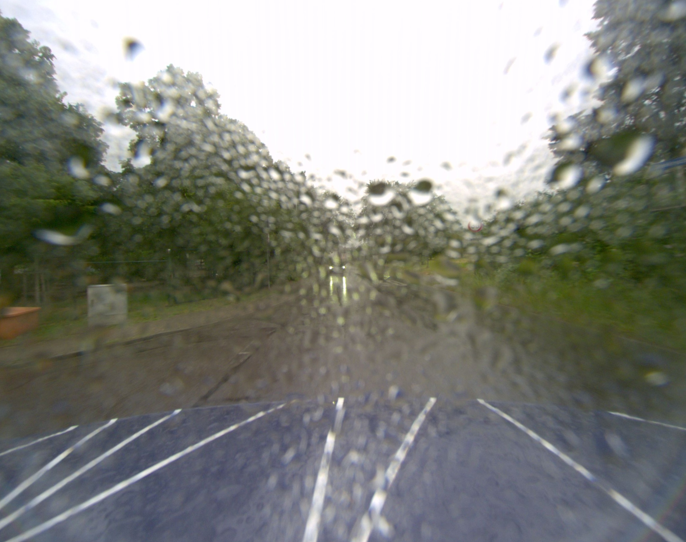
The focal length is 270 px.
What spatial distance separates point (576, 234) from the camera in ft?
28.8

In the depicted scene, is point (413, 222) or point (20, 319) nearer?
point (20, 319)

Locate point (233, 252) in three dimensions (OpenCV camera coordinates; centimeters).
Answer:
(-502, -84, 1235)

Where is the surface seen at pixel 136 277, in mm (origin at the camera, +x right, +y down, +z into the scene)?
(-18695, 608, 24622)

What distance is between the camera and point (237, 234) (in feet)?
37.8

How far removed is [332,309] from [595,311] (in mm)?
6560

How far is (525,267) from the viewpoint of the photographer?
9.92 m

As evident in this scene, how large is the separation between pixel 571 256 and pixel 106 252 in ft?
75.9

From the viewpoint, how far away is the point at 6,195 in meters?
8.67

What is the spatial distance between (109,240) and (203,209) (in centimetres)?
619

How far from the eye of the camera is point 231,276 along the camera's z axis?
43.5ft

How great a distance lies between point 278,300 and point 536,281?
9036 mm

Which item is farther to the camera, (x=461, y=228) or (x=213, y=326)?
(x=461, y=228)

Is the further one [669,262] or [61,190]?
[61,190]

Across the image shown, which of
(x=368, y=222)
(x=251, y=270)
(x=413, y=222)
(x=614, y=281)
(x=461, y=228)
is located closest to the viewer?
(x=614, y=281)

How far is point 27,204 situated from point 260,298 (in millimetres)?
7625

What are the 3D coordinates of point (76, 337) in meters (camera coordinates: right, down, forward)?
(-7.03, 1.74, 7.21)

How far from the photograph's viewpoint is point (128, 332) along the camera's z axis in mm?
7355

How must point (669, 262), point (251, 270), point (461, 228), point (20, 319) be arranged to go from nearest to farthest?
1. point (669, 262)
2. point (20, 319)
3. point (251, 270)
4. point (461, 228)

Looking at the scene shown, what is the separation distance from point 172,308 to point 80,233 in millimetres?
4192

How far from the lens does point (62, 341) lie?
6.97 metres

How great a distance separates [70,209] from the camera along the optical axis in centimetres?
945

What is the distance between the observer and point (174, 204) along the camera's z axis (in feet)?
49.3
